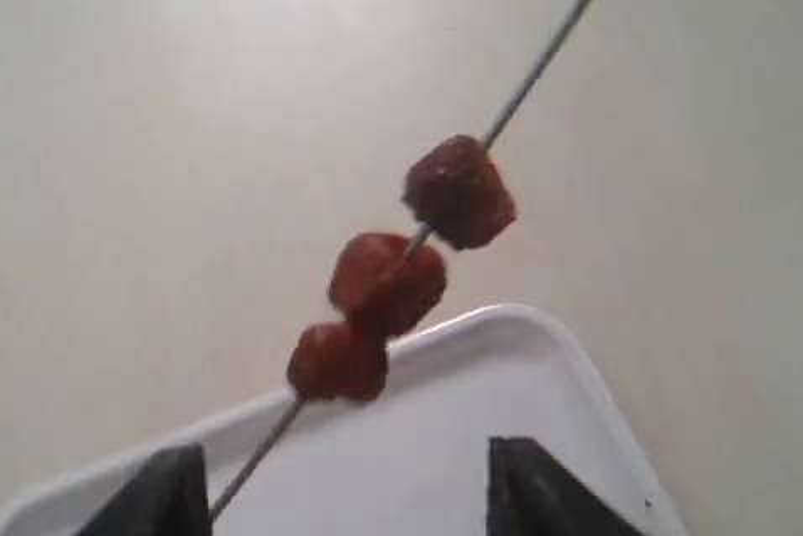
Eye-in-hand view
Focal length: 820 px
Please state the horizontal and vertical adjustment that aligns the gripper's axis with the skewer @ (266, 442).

Left by 1.1 inches and down by 4.3 inches.

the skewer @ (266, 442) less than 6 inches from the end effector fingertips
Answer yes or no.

No.

